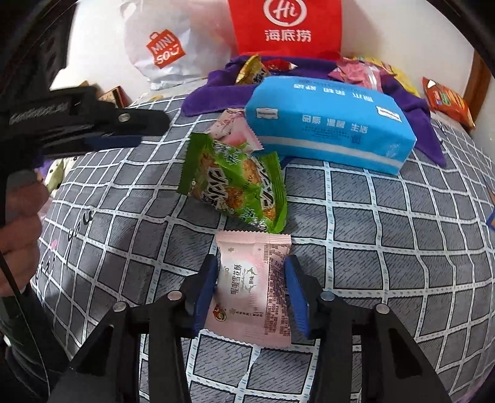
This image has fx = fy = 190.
Find the true width of the green snack bag at pixel x=238, y=183.
Answer:
4.6 cm
Which of the pink pastry packet at pixel x=254, y=291 or the green snack bag at pixel x=238, y=183 is the shorter distance from the camera?
Answer:
the pink pastry packet
how long is the green snack bag at pixel x=238, y=183
Answer:
7.9 cm
